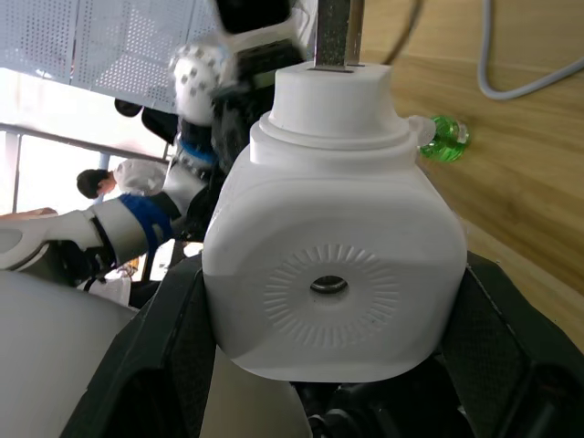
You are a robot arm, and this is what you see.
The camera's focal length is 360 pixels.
[INFO] point (327, 162) to point (79, 81) dist (centimeters): 145.3
[INFO] point (255, 49) range from camera (centimeters): 20.5
[INFO] excess range of point (79, 81) relative to point (435, 293) (centimeters): 115.0
[INFO] 3D distance between point (255, 49) and point (435, 293) (centimeters): 17.7
